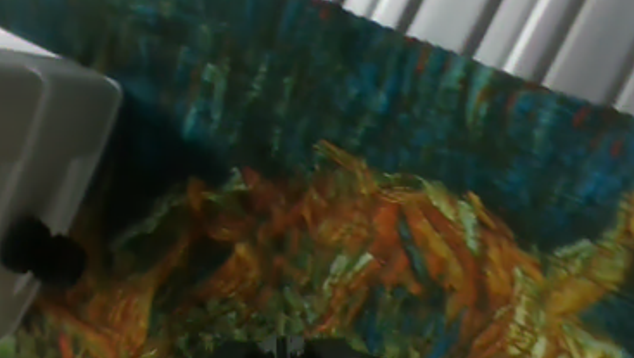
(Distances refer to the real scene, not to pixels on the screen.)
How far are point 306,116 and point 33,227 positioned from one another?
0.157 metres

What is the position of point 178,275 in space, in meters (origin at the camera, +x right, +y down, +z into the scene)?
(-0.081, 0.056, 0.458)

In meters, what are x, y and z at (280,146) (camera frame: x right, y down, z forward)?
(-0.021, -0.019, 0.445)

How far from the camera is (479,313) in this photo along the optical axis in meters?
0.441

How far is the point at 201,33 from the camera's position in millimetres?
447

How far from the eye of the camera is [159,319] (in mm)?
460

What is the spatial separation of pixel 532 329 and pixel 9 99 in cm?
29.6

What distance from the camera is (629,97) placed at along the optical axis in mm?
426

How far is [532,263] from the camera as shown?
0.436 m

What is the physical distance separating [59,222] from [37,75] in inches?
4.46

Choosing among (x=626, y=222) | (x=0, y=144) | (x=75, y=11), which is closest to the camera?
(x=0, y=144)

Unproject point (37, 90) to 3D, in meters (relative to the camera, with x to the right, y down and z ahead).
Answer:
(-0.129, -0.040, 0.355)

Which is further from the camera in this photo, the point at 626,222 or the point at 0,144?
the point at 626,222

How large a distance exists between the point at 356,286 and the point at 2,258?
0.189 meters

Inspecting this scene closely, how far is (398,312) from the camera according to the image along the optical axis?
0.445 metres

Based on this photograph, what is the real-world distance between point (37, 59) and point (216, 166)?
11.8cm

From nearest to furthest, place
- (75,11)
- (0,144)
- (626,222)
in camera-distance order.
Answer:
1. (0,144)
2. (626,222)
3. (75,11)

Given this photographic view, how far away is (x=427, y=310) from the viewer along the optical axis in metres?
0.444

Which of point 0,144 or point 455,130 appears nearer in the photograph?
point 0,144

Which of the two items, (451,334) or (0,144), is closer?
(0,144)

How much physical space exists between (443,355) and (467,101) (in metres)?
0.142

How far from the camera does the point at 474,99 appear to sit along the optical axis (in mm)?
433

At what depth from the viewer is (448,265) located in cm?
44.1
